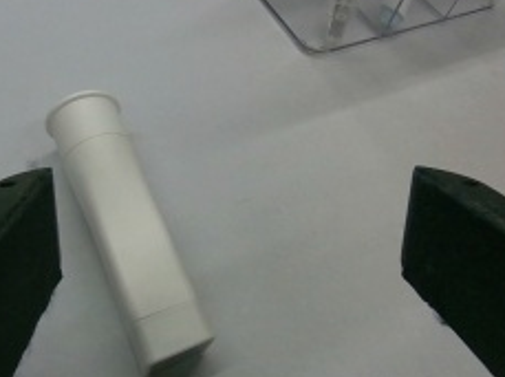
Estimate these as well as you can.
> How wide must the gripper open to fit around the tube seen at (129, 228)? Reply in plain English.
Edge to edge, the tube seen at (129, 228) spans 2.1 cm.
